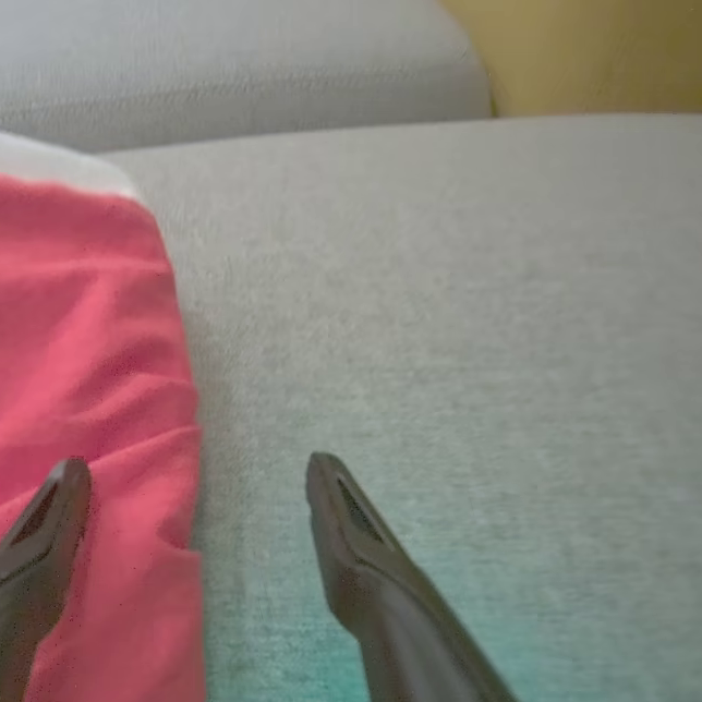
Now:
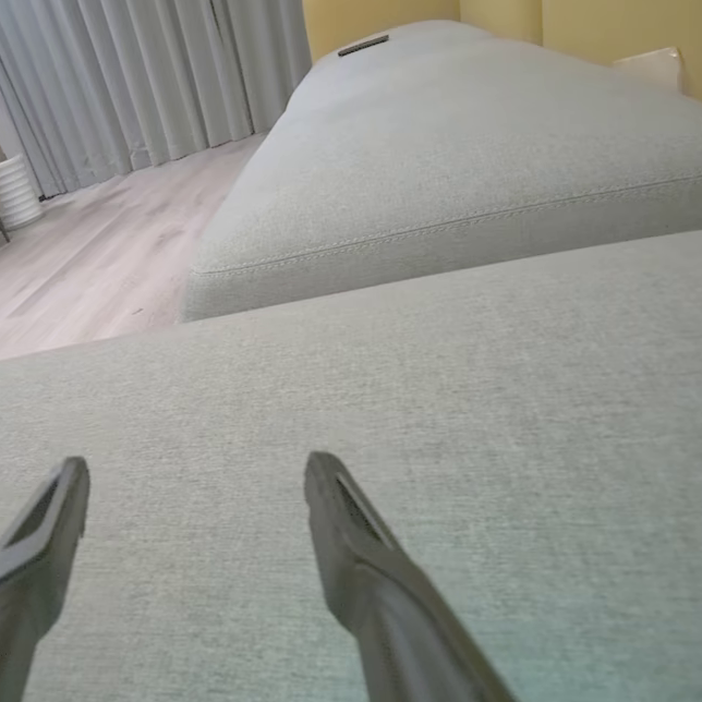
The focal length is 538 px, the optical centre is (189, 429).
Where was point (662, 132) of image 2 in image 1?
[380, 20]
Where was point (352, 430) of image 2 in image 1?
out of view
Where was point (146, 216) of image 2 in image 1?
out of view
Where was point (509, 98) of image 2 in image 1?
out of view
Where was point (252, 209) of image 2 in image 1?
out of view
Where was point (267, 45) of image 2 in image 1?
out of view
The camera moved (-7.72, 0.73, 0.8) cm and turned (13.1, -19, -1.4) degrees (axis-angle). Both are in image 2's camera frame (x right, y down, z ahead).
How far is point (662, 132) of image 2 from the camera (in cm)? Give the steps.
In image 1: (380, 20)
Lens distortion: too large to triangulate
Estimated depth ≈ 44.5 cm
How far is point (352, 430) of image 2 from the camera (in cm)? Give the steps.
In image 1: out of view, so can't triangulate
Estimated depth ≈ 20.2 cm
